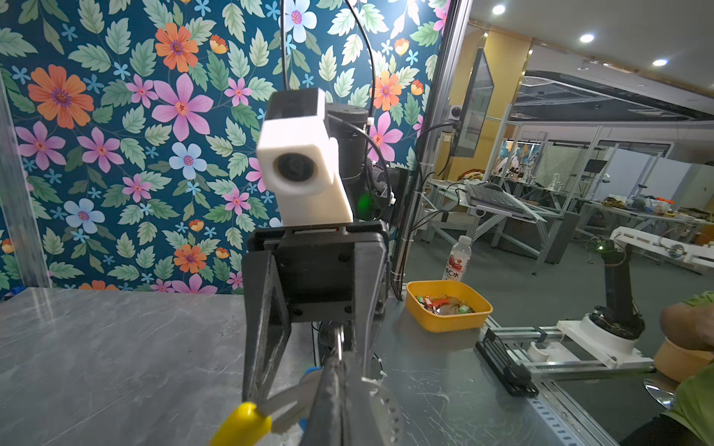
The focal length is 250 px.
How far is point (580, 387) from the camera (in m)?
0.62
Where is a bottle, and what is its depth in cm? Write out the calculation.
Pixel: (459, 256)
Endpoints: (451, 279), (466, 236)
Span in the image = √((466 - 451)² + (279 - 236)²) = 46 px
Real span ≈ 15.5 cm
Depth = focal length × real span / span in the image = 250 × 15.5 / 46 = 84.2 cm
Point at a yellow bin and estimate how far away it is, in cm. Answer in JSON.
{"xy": [437, 324], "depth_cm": 68.6}
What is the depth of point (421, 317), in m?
0.70
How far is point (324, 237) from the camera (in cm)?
18.6
